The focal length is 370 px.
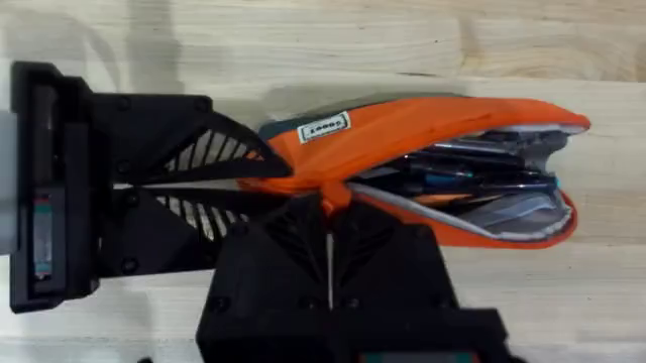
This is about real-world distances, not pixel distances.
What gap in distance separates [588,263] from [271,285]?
0.308 metres

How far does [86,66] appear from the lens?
0.286 m

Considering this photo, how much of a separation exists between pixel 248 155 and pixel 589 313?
1.070 ft

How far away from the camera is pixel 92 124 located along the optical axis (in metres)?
0.162

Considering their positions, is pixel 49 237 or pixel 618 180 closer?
pixel 49 237

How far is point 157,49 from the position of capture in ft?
0.942

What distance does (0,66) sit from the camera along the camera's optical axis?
28.4 cm

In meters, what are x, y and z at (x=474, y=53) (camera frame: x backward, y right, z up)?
(-0.297, 0.118, 0.099)

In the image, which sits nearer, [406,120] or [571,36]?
[406,120]

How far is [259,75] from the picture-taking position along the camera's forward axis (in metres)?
0.292

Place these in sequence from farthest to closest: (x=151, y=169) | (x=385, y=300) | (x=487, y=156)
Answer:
(x=487, y=156)
(x=151, y=169)
(x=385, y=300)

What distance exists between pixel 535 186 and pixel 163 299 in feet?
0.997

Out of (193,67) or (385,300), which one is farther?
(193,67)

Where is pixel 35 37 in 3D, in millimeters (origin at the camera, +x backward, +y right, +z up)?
(-283, -224, 107)

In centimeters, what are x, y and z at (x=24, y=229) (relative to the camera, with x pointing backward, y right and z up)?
(-13.5, -11.1, -1.9)

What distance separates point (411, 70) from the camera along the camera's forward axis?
11.65 inches

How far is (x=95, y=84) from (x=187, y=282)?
0.174 m

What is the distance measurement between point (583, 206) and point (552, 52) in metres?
0.132

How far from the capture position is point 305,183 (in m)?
0.214

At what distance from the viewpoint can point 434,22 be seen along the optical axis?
293mm

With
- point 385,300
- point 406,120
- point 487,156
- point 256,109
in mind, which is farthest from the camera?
point 256,109

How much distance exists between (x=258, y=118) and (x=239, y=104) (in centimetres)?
1.9

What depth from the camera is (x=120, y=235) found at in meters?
0.165
